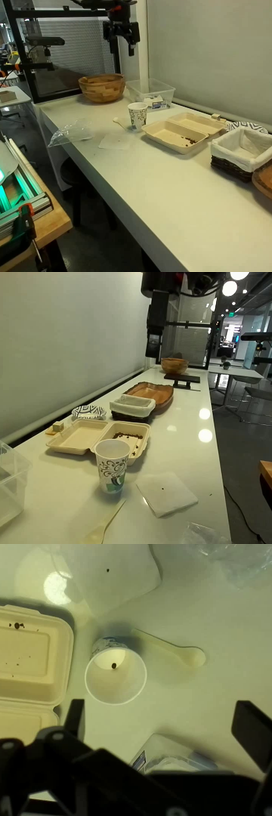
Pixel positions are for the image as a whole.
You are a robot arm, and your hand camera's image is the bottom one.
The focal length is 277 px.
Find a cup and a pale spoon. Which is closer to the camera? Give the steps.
Cup: at (123, 685), depth ≈ 44.1 cm
Pale spoon: at (191, 656), depth ≈ 50.0 cm
Compare the depths: 44.1 < 50.0
Closer to the camera: cup
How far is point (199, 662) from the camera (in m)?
0.506
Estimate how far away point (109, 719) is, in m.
0.546
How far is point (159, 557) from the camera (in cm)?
43.1
